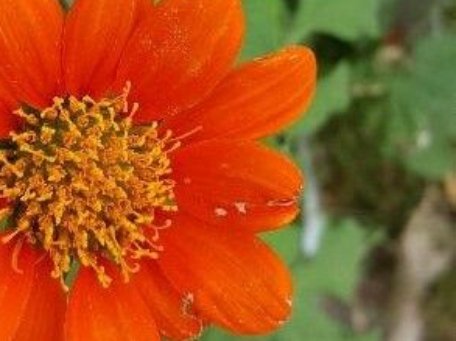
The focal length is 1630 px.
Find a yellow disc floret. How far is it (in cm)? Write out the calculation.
Pixel: (84, 184)
Edges: (8, 144), (162, 226)
Size in pixels = √((162 − 8)² + (226 − 144)²) = 174 px
Actual size ≈ 2.4 cm
Depth = focal length × actual size / size in pixels = 1630 × 2.4 / 174 = 22.5 cm
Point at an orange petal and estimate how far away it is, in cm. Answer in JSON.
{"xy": [105, 14], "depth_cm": 21.1}
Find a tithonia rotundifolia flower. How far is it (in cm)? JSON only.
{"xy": [77, 181], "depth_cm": 22.6}
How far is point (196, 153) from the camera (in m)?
0.222
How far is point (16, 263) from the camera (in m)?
0.220
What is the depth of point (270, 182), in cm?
21.6
